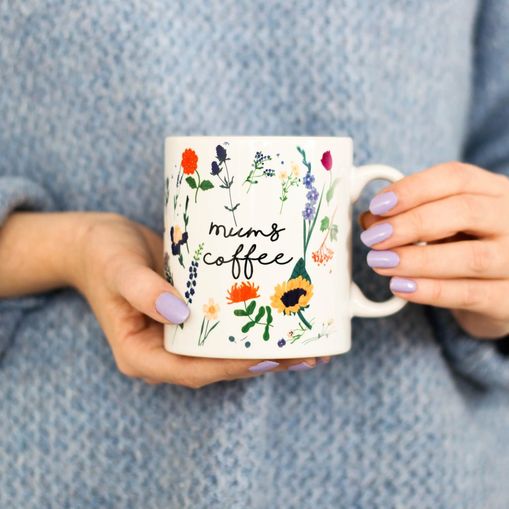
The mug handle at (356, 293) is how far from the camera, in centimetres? About 33.8cm
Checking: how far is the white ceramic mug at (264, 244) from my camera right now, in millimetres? About 303mm
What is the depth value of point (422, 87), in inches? About 15.8in
